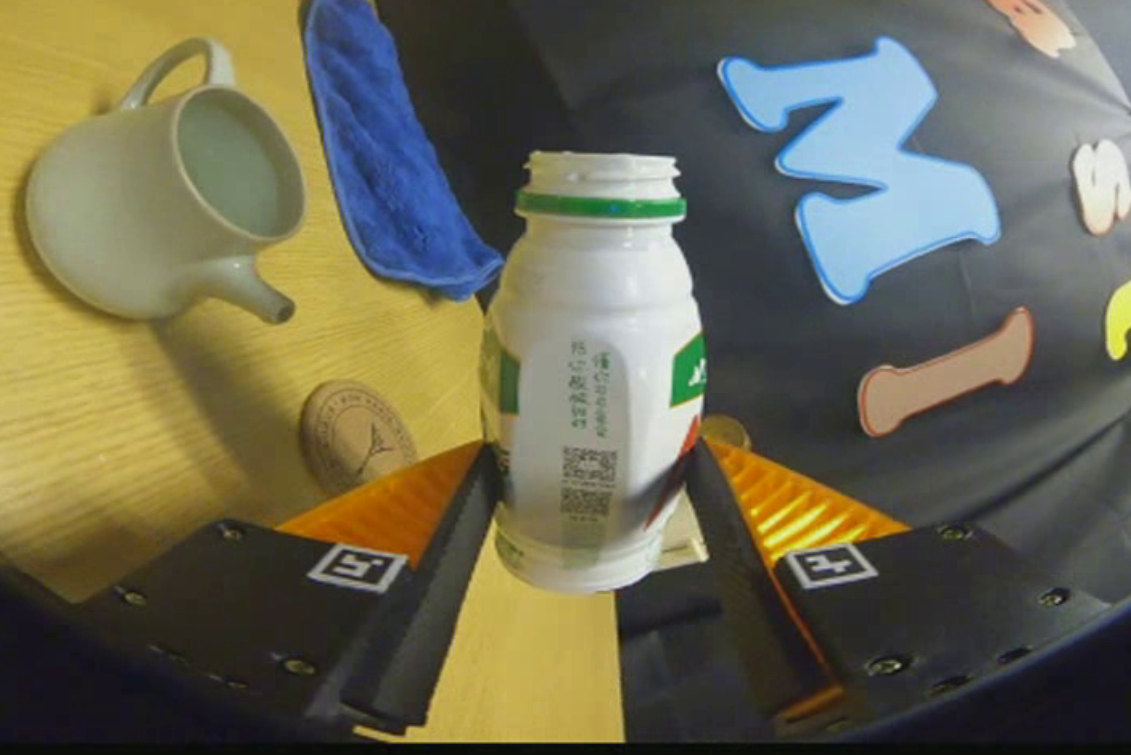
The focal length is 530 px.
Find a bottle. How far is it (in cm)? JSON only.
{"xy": [591, 350], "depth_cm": 10.9}
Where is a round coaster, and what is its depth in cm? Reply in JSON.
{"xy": [346, 457], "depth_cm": 23.2}
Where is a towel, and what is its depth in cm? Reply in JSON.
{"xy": [419, 245], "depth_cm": 39.6}
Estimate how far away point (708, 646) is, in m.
0.53
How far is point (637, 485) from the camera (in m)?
0.12
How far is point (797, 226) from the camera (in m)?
0.54
